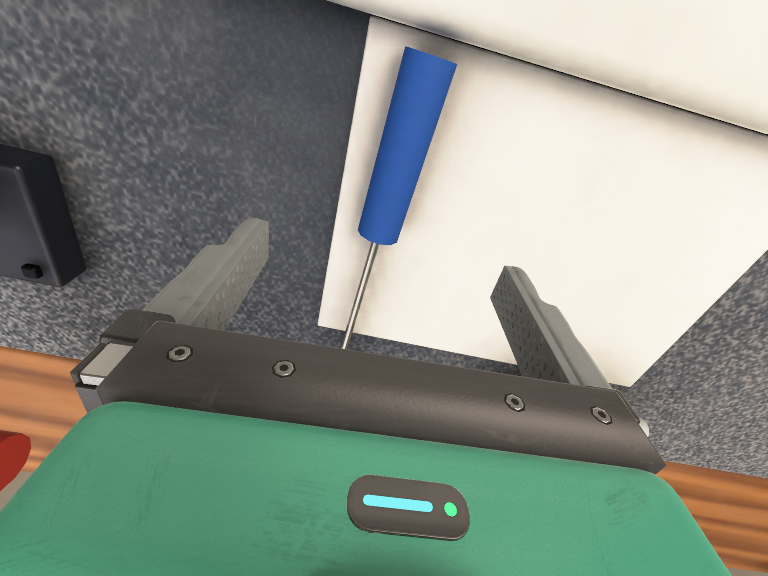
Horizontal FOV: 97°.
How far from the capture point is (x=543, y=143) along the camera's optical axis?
191 mm

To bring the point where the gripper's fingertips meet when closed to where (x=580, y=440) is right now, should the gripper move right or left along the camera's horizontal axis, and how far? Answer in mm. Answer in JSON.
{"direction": "right", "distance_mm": 39}

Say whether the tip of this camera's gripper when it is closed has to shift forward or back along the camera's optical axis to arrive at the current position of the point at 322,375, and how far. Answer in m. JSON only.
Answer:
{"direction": "back", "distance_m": 0.093}

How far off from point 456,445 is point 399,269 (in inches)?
7.11

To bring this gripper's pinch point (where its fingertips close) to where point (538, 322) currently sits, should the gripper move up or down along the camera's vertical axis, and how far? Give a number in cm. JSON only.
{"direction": "down", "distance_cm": 2.6}

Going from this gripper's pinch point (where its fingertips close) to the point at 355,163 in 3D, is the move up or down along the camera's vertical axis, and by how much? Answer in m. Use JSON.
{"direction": "up", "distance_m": 0.060}

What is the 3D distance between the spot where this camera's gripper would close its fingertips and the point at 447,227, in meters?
0.075

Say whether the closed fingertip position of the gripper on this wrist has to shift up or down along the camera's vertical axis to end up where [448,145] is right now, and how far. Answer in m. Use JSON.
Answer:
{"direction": "up", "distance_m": 0.068}

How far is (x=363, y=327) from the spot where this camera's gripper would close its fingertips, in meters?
0.118

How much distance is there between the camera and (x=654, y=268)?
235 mm

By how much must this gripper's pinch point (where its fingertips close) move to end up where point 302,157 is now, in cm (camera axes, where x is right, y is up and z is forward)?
(-4.9, 6.4, 3.8)

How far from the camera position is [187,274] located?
4.34 inches

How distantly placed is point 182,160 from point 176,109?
28mm

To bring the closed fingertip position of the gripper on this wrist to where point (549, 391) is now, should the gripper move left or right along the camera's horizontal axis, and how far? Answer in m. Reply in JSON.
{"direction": "right", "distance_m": 0.038}

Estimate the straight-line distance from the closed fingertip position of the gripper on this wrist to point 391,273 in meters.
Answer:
0.079

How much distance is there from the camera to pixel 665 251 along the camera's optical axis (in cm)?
22.7

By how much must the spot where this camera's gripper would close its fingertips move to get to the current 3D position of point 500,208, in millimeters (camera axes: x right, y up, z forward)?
(71, 37, 49)

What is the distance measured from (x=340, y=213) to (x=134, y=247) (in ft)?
0.492

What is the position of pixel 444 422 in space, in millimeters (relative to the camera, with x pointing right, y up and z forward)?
(12, -27, 68)

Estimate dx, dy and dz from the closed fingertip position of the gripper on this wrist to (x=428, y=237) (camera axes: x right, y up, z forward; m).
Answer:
(0.028, 0.021, 0.062)
